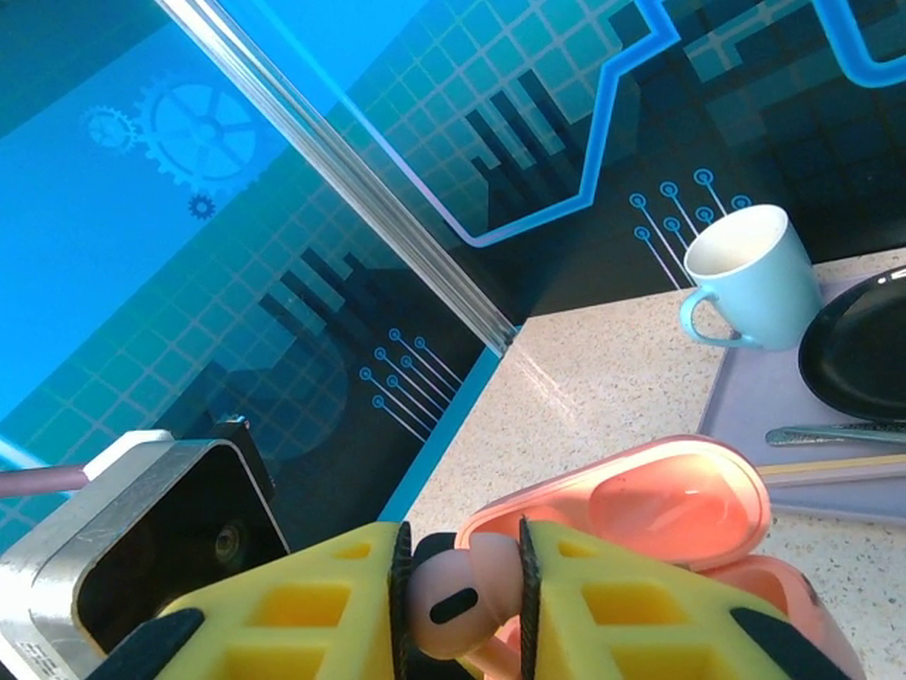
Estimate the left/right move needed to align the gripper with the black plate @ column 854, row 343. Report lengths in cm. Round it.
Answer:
Right: 30 cm.
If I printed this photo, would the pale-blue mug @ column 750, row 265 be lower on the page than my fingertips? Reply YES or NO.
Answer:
NO.
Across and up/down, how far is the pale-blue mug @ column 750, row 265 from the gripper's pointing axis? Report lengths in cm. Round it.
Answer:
Right: 22 cm and down: 6 cm.
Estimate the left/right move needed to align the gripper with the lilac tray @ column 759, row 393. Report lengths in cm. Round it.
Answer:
Right: 25 cm.
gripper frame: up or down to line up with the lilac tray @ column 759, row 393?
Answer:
Down.
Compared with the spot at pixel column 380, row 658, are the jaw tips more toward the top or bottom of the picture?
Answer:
Top.
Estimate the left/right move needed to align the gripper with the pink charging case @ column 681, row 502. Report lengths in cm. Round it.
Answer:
Right: 4 cm.
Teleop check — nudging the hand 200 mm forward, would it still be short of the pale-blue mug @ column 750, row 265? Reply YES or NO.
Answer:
YES.
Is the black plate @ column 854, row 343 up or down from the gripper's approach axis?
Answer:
Down.
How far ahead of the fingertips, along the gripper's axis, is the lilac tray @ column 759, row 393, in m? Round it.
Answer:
0.32 m.
